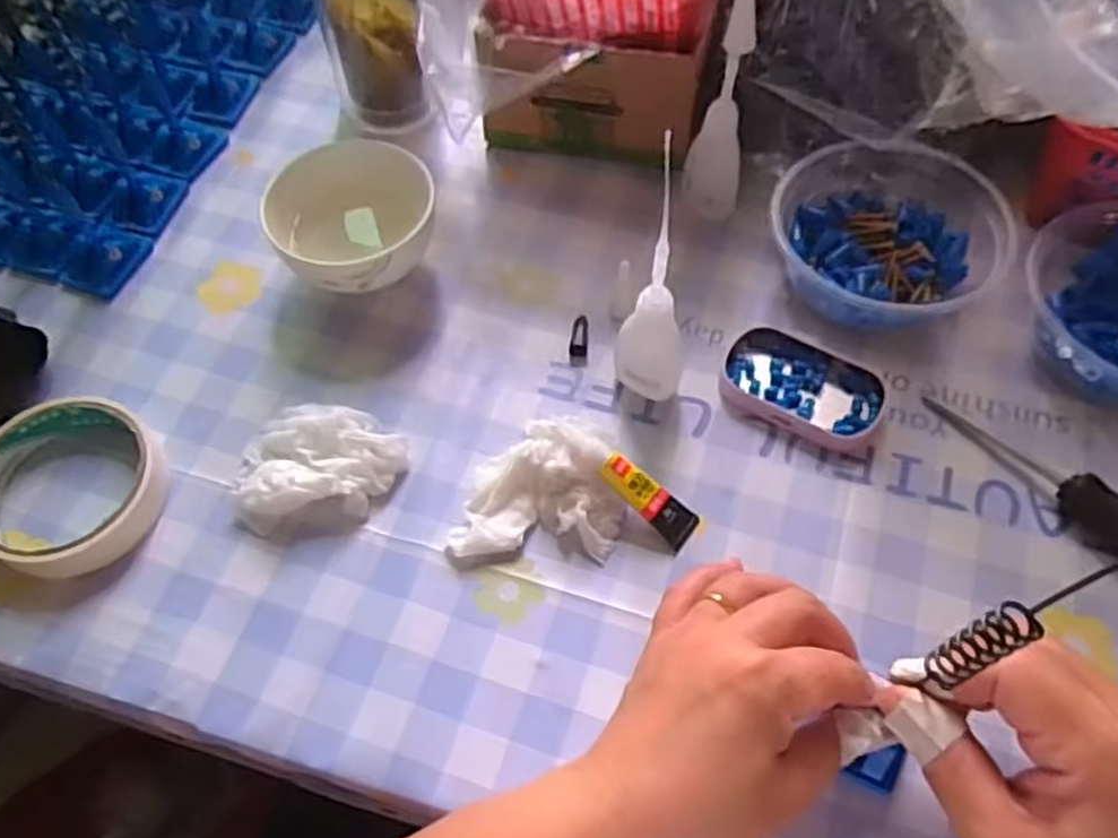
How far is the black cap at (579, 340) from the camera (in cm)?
42.7
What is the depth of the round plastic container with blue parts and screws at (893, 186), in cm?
42.6
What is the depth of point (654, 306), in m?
0.344
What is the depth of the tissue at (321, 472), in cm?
39.1
